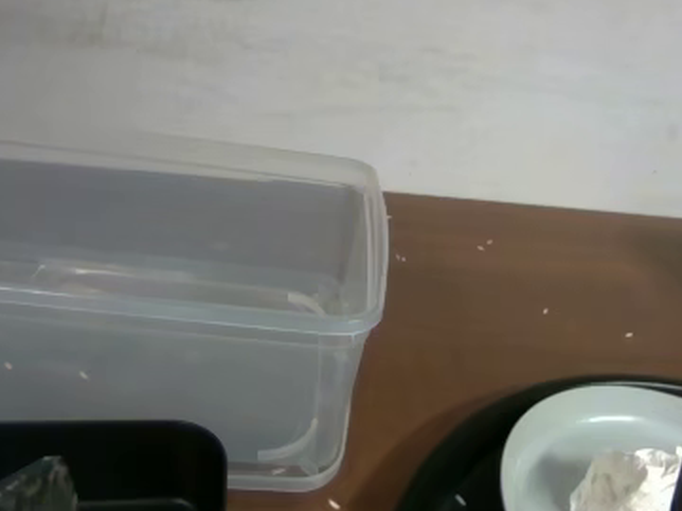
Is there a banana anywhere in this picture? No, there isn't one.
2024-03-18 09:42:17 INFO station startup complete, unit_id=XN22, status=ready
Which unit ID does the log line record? The log line records the unit ID XN22.
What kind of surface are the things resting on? A brown, wood-like surface.
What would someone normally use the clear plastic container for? It is normally used for storing things, such as food or small household items.
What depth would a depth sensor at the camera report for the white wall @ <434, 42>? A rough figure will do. 57 centimetres
